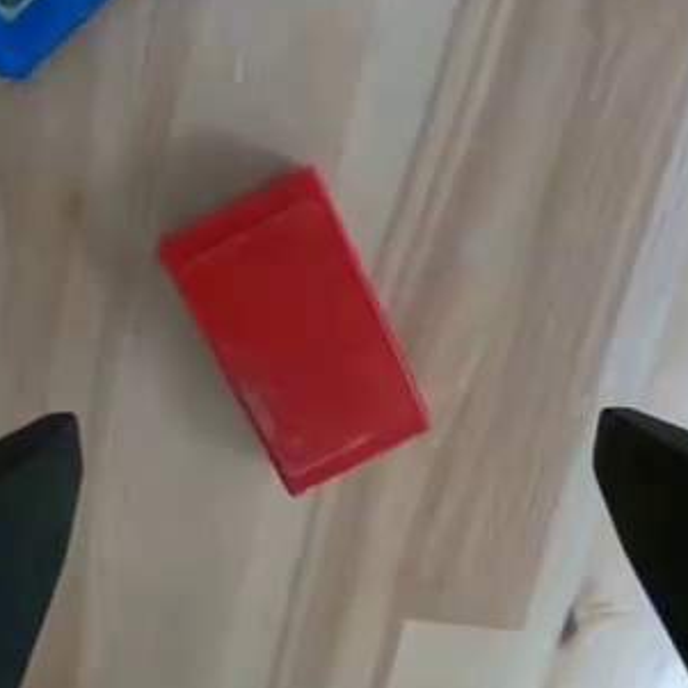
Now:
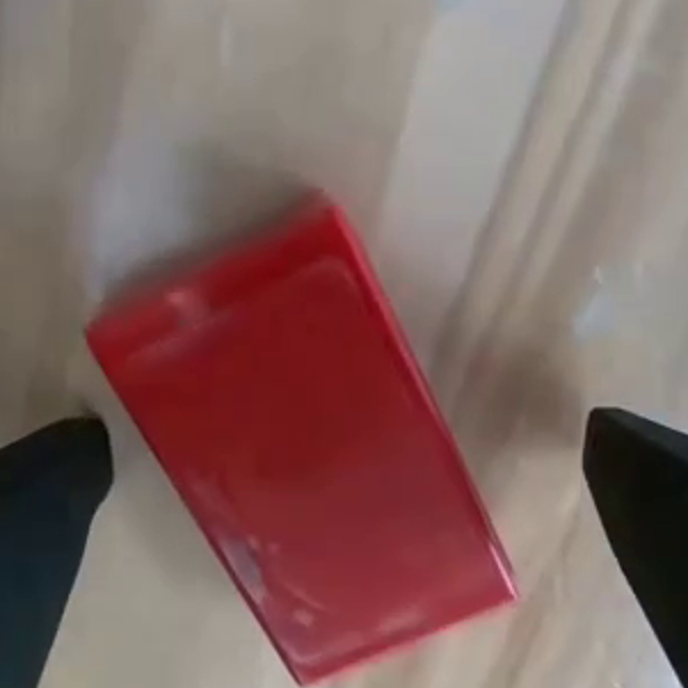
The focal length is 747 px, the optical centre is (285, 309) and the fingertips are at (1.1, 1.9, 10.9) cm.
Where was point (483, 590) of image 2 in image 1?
[411, 422]
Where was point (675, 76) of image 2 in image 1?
[510, 97]
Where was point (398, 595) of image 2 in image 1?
[357, 425]
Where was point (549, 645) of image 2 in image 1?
[458, 476]
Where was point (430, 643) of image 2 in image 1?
[380, 464]
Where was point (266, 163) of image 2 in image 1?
[264, 144]
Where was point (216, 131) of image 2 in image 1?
[232, 123]
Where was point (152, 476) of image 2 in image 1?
[187, 361]
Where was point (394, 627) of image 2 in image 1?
[356, 445]
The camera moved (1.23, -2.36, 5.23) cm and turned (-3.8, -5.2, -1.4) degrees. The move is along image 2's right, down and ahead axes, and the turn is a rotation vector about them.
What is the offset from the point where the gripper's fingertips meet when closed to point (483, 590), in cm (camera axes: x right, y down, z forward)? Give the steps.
Same point in image 1: (411, 422)
Lens distortion: small
With the camera's turn undone = (411, 422) rotated by (3.8, 5.2, 1.4) degrees = (478, 377)
Disparity in y = 377 - 590 = -213 px
Pixels from centre = 377 - 309 = 68 px
Depth = (focal length × move down - pixels from centre × move ahead) / disparity = (747 × (-2.36) - 68 × 5.23) / (-213) = (-1762.92 - 355.64) / (-213) = -2118.56 / (-213) = 9.9 cm
Right of the camera = (x - centre x) × depth / focal length = (483 - 285) × 9.9 / 747 = 2.6 cm
Down from the camera = (y - centre y) × depth / focal length = (590 - 309) × 9.9 / 747 = 3.7 cm
Offset = (right, down, depth) - fingertips = (2.6, 3.7, 9.9) - (1.1, 1.9, 10.9) = (1.5, 1.8, -1.0) cm
Is that point where the fingertips would close? maybe
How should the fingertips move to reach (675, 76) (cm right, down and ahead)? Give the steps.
Same point in image 1: (510, 97)
Lens distortion: small
With the camera's turn undone = (510, 97) rotated by (3.8, 5.2, 1.4) degrees = (598, 41)
Disparity in x = 598 - 675 = -77 px
Pixels from centre = 598 - 285 = 313 px
Depth = (focal length × move right - pixels from centre × move ahead) / disparity = (747 × 1.23 - 313 × 5.23) / (-77) = (918.81 - 1636.99) / (-77) = -718.18 / (-77) = 9.3 cm
Right of the camera = (x - centre x) × depth / focal length = (675 - 285) × 9.3 / 747 = 4.9 cm
Down from the camera = (y - centre y) × depth / focal length = (76 - 309) × 9.3 / 747 = -2.9 cm
Offset = (right, down, depth) - fingertips = (4.9, -2.9, 9.3) - (1.1, 1.9, 10.9) = (3.8, -4.8, -1.6) cm
Is that point where the fingertips would close? no
